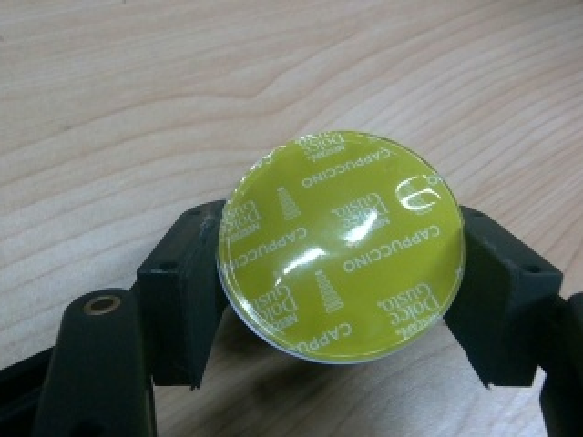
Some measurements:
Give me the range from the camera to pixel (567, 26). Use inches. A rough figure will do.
8
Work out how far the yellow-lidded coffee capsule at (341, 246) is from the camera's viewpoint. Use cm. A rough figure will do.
7
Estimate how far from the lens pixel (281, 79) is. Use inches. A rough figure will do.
6
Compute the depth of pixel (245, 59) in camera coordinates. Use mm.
160
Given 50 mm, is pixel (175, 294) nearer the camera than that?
no
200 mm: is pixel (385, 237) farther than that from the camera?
no
